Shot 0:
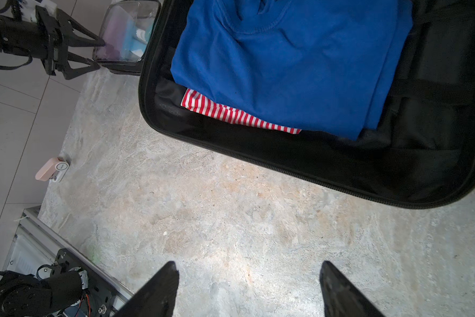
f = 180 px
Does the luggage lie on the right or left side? right
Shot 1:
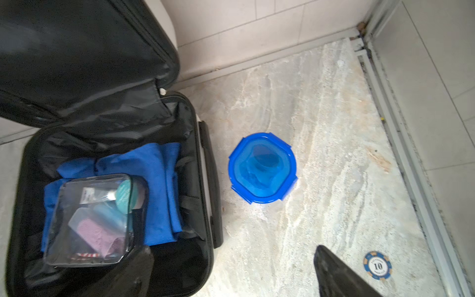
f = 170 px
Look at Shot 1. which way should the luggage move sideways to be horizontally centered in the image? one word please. right
